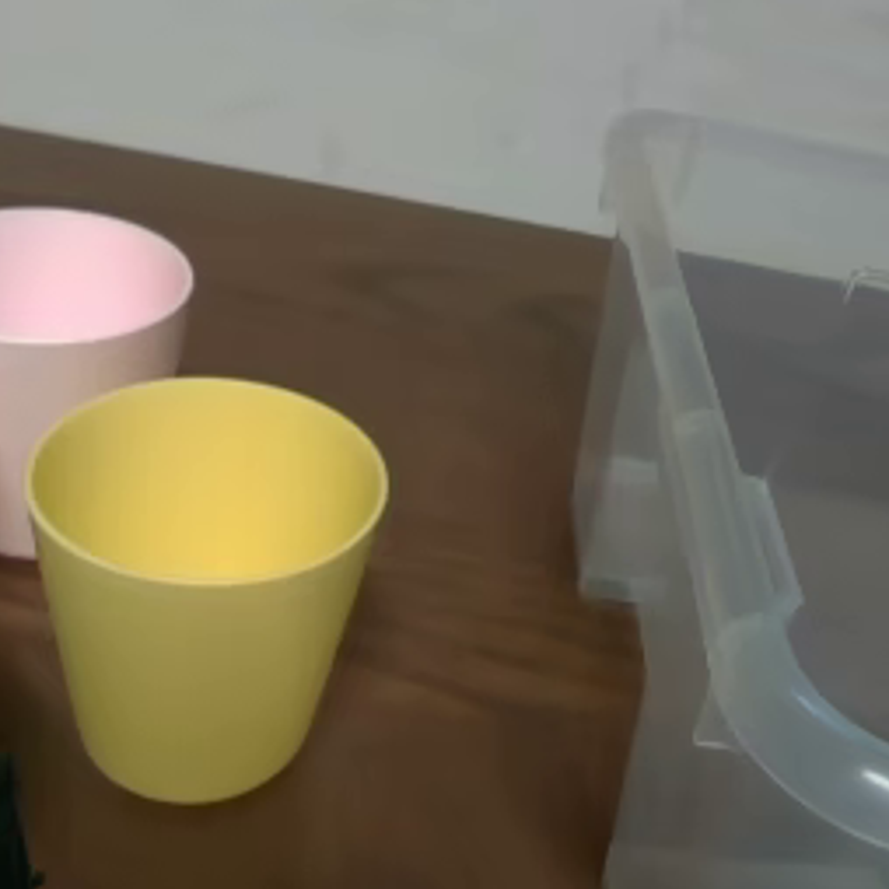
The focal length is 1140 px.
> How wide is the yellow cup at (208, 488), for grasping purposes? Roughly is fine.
~7 cm
